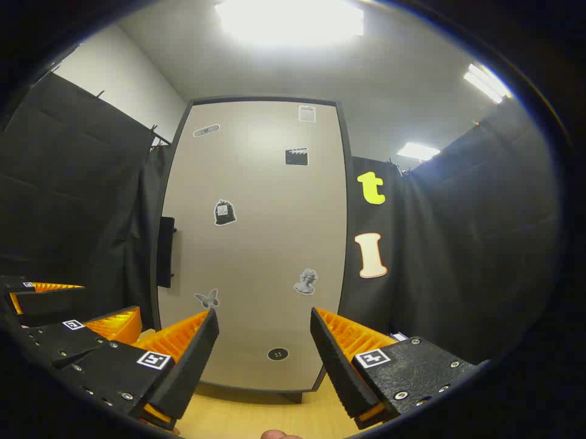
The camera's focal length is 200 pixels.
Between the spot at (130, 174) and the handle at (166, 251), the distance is 44 in.
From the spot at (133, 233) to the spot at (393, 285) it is 61 in.
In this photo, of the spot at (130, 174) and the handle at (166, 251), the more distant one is the spot at (130, 174).
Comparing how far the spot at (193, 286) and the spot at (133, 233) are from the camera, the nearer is the spot at (193, 286).
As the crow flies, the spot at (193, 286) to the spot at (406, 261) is 40 in.
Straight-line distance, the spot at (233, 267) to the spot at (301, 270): 5 in.
